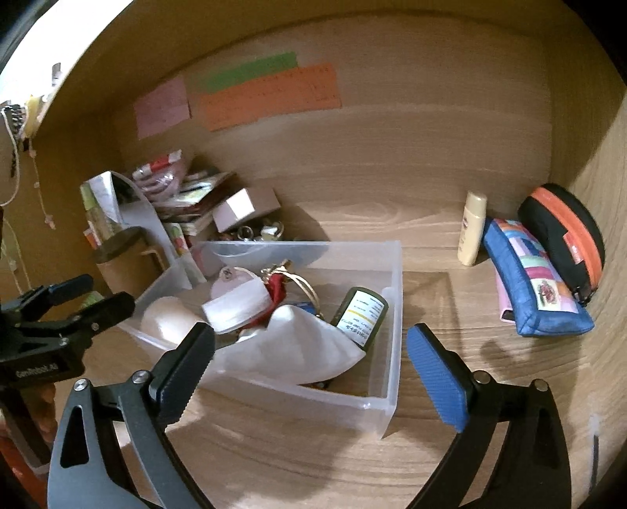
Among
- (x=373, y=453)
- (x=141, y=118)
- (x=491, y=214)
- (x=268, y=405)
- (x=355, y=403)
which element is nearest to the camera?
(x=355, y=403)

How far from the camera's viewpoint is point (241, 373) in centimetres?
13.3

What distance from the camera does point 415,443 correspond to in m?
0.133

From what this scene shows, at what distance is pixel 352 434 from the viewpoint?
0.500 feet

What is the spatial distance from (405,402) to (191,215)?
328 mm

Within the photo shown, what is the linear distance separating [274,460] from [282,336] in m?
0.106

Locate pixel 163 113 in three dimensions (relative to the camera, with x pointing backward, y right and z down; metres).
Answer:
(-0.315, -0.259, -0.262)

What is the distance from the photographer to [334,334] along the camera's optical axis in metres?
0.175

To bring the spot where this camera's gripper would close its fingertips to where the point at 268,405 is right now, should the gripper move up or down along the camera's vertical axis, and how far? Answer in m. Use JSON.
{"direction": "down", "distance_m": 0.081}

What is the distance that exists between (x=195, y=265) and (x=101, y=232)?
200 millimetres

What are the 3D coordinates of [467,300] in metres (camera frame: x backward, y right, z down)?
(-0.243, 0.189, 0.047)

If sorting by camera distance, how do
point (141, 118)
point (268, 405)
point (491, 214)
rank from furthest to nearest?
point (141, 118), point (491, 214), point (268, 405)

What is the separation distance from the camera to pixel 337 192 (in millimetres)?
336

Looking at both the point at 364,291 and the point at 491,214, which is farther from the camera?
the point at 491,214

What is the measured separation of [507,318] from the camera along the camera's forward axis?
0.646 feet

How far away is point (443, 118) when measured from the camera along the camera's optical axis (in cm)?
23.5

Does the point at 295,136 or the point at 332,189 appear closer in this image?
the point at 295,136

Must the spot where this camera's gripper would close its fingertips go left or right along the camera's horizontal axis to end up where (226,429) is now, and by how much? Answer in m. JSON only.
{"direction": "left", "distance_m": 0.074}

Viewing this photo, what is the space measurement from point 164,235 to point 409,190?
1.133ft

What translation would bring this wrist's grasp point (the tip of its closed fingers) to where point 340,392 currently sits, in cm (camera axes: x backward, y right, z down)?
(-5.7, 2.6, 7.7)

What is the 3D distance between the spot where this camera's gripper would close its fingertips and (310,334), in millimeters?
41

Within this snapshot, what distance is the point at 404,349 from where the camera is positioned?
21.2 centimetres

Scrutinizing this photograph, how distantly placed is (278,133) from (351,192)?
5.30 inches

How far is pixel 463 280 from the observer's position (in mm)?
271

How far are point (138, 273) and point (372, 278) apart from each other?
1.025 ft

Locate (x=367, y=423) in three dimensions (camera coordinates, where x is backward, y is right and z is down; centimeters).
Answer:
(-13.1, 3.8, 10.7)

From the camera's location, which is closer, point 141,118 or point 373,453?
point 373,453
